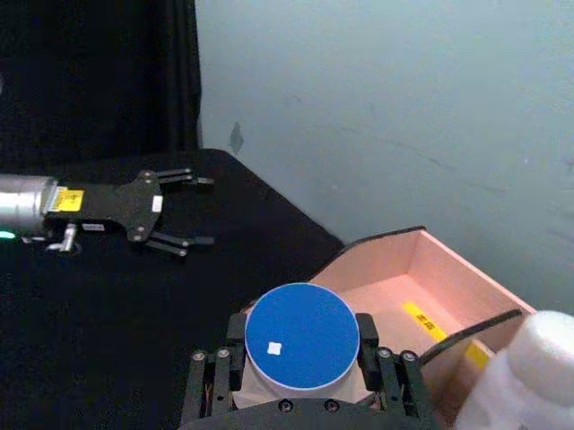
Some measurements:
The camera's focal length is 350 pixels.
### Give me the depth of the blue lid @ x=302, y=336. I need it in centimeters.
Maybe 14.2 centimeters.

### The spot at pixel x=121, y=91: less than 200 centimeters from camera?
yes

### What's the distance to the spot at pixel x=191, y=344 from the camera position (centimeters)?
It's roughly 36.7 centimeters from the lens.

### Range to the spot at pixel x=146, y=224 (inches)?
The depth is 12.8 inches.

